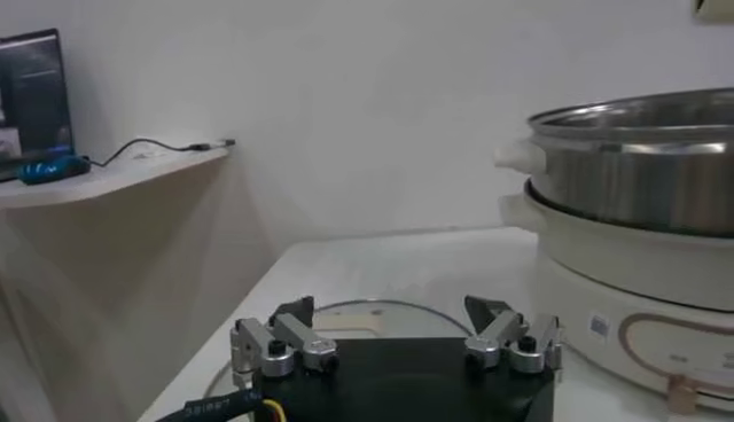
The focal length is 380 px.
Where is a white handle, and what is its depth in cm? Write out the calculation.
Pixel: (518, 156)
Opposite edges: (493, 157), (545, 157)
Size in the image = 545 - 493 = 52 px
True size ~ 4.7 cm
Distance from the camera = focal length * true size / size in the image = 380 * 4.7 / 52 = 34.3 cm
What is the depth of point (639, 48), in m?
0.577
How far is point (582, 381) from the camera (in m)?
0.326
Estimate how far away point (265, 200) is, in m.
0.743
